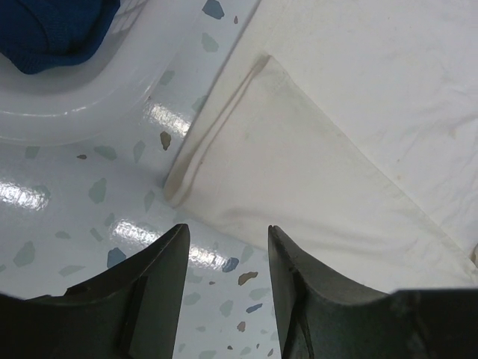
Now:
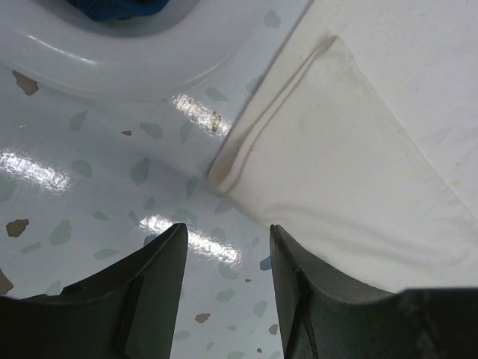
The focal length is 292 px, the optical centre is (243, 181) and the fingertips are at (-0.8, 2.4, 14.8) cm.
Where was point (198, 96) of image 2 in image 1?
[147, 117]
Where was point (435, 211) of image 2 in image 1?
[381, 204]
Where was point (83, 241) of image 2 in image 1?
[47, 260]
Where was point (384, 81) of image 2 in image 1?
[320, 92]
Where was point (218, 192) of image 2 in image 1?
[172, 204]
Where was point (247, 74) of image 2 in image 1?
[192, 95]
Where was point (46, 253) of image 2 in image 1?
[12, 274]
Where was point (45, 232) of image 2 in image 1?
[9, 255]
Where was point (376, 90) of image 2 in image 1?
[313, 101]
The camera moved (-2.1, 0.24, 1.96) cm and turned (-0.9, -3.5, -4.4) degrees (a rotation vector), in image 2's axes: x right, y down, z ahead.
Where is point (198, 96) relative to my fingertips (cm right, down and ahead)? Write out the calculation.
Match in image 1: (147, 117)
Lens distortion: small
Without the rotation = (147, 117) rotated by (0.9, 3.5, 4.4) degrees = (171, 107)
Parallax in x = 171 − 198 = -27 px
Pixels from centre = 171 − 243 = -72 px
Depth = (focal length × move right − pixels from centre × move ahead) ÷ parallax = (292 × (-2.1) − (-72) × 1.96) ÷ (-27) = (-613.2 − (-141.12)) ÷ (-27) = -472.08 ÷ (-27) = 17.5 cm
Right of the camera = (x − centre x) × depth ÷ focal length = (198 − 243) × 17.5 ÷ 292 = -2.7 cm
Down from the camera = (y − centre y) × depth ÷ focal length = (96 − 181) × 17.5 ÷ 292 = -5.1 cm
Offset = (right, down, depth) − fingertips = (-2.7, -5.1, 17.5) − (-0.8, 2.4, 14.8) = (-1.9, -7.5, 2.7) cm
If I closed now, would that point be between the fingertips? no
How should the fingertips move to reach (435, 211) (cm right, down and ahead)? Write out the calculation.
Match in image 1: (381, 204)
Lens distortion: small
Without the rotation = (381, 204) rotated by (0.9, 3.5, 4.4) degrees = (401, 212)
Parallax in x = 401 − 435 = -34 px
Pixels from centre = 401 − 243 = 158 px
Depth = (focal length × move right − pixels from centre × move ahead) ÷ parallax = (292 × (-2.1) − 158 × 1.96) ÷ (-34) = (-613.2 − 309.68) ÷ (-34) = -922.88 ÷ (-34) = 27.1 cm
Right of the camera ≈ 18.0 cm
Down from the camera ≈ 2.8 cm
Offset = (right, down, depth) − fingertips = (18.0, 2.8, 27.1) − (-0.8, 2.4, 14.8) = (18.8, 0.4, 12.3) cm
If I closed now, would that point be between the fingertips? no
